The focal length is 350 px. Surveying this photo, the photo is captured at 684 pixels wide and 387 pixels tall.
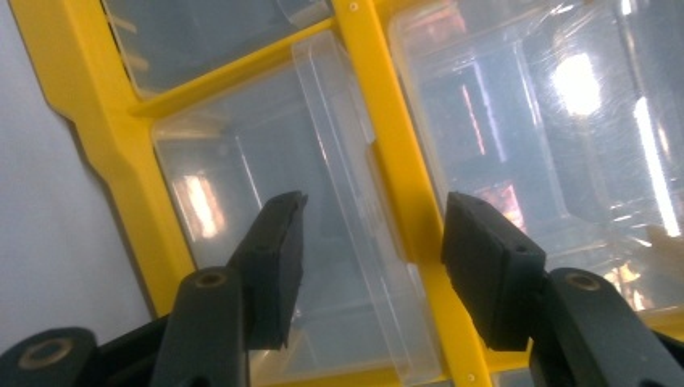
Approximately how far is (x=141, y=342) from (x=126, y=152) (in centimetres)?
8.3

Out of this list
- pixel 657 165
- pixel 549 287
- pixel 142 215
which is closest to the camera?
pixel 549 287

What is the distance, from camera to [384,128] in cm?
10.7

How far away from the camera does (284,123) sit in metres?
0.123

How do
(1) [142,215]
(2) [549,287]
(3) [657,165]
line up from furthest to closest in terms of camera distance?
(1) [142,215] > (3) [657,165] > (2) [549,287]

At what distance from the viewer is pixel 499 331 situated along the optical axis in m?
0.071

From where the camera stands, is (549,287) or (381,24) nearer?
(549,287)

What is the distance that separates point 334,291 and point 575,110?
100 millimetres

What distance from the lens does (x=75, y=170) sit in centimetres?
12.8

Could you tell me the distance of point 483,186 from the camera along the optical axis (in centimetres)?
11.6

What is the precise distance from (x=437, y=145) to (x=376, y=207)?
0.095 ft

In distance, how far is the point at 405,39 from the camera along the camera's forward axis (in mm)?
111

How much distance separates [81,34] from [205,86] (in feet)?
0.146

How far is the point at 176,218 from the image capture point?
135 millimetres

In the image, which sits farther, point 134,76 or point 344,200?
point 134,76

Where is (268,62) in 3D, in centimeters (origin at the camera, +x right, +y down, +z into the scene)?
(-2.4, -4.4, 11.7)

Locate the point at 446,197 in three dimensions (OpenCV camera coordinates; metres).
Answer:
(0.034, 0.001, 0.115)

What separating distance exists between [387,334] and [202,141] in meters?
0.096

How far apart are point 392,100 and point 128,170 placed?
0.312ft

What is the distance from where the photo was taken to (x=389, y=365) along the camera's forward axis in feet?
0.409

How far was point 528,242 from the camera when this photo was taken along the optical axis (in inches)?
2.75

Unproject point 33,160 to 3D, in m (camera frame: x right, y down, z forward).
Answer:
(-0.102, -0.011, 0.115)

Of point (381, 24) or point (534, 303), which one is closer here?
point (534, 303)
